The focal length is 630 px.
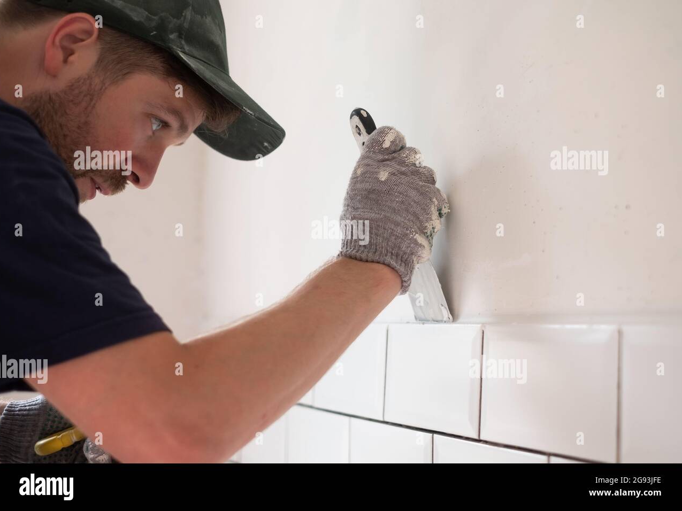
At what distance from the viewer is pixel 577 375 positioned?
0.63 meters

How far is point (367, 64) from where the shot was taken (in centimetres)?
99

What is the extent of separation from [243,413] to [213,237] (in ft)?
3.45

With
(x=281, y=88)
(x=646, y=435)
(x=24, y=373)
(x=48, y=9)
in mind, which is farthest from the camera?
(x=281, y=88)

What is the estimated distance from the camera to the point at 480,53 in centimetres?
78

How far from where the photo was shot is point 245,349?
0.52 metres

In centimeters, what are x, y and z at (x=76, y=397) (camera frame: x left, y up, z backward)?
(19, -10, -44)

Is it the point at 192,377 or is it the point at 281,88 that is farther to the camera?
the point at 281,88

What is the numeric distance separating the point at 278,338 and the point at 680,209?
1.24 feet

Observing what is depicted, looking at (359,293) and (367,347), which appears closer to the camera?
(359,293)

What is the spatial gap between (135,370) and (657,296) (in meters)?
0.46

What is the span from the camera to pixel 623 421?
0.59m

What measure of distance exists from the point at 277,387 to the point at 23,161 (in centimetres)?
26

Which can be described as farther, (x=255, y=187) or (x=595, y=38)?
(x=255, y=187)

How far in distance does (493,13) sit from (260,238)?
682mm

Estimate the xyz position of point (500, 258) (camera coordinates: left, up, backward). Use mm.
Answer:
(-188, -3, -739)

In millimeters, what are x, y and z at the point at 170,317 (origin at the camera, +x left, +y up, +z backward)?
(410, -150, -1508)

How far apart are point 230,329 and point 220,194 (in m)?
0.98

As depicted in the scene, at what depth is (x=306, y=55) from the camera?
116 cm

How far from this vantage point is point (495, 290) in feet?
2.44

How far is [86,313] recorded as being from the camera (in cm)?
44

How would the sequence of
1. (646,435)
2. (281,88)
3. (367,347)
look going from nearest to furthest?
(646,435) < (367,347) < (281,88)

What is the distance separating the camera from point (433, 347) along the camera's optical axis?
2.64ft
